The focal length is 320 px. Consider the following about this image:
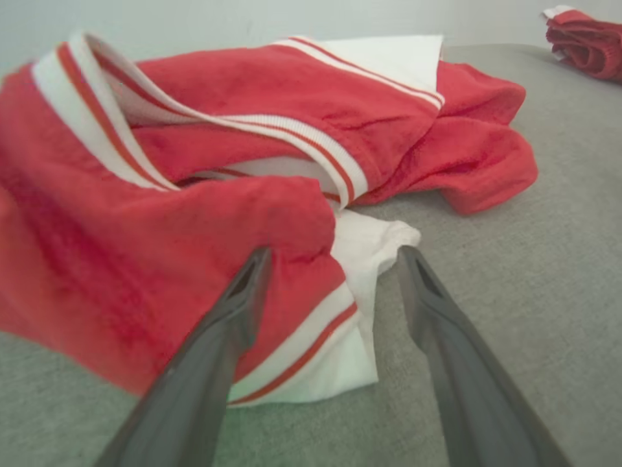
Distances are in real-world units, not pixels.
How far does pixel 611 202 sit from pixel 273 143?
0.227m

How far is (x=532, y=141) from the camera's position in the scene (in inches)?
9.27

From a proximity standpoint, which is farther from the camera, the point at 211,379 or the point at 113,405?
the point at 113,405

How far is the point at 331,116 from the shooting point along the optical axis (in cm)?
14.3

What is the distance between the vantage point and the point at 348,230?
5.82 inches

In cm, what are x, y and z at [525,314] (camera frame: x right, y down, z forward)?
(9.7, 3.7, 13.4)

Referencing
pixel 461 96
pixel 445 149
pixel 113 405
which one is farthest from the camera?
pixel 461 96

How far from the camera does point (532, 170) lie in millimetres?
168

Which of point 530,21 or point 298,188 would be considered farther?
point 530,21

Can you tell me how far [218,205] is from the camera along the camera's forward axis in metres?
0.101

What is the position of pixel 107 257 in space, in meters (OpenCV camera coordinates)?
(-0.063, 0.007, 0.099)

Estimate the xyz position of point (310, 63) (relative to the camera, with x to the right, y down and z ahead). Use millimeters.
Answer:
(0, -89, 167)

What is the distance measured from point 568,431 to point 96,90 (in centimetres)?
19.9

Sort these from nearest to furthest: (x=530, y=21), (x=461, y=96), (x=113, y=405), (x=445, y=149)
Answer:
1. (x=113, y=405)
2. (x=445, y=149)
3. (x=461, y=96)
4. (x=530, y=21)

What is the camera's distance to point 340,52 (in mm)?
188

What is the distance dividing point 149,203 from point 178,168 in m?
0.027

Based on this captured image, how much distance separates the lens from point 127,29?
0.418 metres

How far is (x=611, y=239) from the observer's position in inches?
6.71

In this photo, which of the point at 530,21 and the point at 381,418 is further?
the point at 530,21

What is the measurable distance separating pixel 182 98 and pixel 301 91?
5.4cm

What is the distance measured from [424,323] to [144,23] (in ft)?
1.687

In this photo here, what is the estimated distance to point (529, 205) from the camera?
0.181 meters

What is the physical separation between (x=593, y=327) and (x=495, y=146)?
0.104 meters
